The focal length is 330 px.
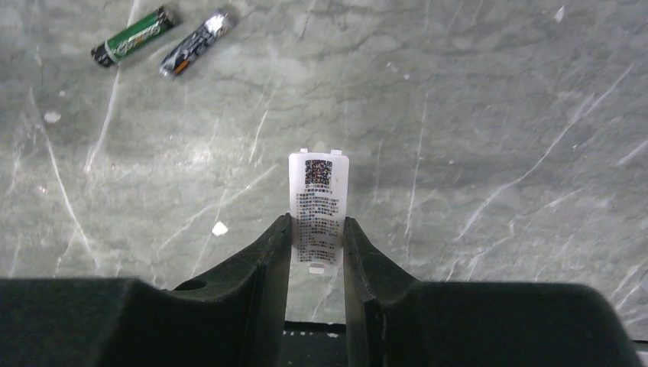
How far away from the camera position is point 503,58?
0.558 feet

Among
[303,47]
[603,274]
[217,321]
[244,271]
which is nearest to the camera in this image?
[217,321]

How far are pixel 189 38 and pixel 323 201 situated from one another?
10.0cm

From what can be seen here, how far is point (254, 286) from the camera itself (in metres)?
0.075

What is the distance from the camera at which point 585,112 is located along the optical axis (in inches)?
7.20

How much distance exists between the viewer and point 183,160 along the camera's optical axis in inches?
7.36

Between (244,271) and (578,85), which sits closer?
(244,271)

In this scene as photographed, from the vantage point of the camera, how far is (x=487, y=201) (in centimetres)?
20.3

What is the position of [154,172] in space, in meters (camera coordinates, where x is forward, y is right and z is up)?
(0.189, -0.100, 0.005)

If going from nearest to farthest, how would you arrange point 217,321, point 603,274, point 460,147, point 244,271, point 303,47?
point 217,321, point 244,271, point 303,47, point 460,147, point 603,274

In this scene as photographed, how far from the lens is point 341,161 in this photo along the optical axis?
0.131 metres

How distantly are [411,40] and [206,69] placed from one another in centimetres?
10.5

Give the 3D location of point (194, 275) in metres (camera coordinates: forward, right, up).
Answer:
(0.219, -0.090, -0.062)

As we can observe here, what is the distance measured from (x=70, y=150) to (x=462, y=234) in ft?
0.777

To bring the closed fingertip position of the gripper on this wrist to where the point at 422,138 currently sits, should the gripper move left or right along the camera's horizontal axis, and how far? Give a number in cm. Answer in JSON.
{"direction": "right", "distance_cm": 5.8}

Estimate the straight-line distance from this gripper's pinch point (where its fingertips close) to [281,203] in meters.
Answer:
0.056

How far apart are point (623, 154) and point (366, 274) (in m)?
0.202

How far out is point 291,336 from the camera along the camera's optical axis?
0.792 ft

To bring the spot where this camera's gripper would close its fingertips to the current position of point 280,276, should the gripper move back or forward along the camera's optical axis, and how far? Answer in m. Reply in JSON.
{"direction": "back", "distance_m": 0.043}

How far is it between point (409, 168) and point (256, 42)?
0.350ft

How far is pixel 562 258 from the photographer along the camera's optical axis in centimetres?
22.2

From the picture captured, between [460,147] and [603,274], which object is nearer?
[460,147]

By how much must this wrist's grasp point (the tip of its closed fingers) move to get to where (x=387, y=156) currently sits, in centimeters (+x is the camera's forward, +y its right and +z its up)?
(4.0, 3.9, 3.3)

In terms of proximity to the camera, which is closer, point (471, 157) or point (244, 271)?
point (244, 271)

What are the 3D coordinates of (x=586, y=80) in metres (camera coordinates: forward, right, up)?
(0.176, 0.137, 0.054)

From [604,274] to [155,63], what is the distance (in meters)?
0.312

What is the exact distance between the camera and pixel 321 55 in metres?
0.167
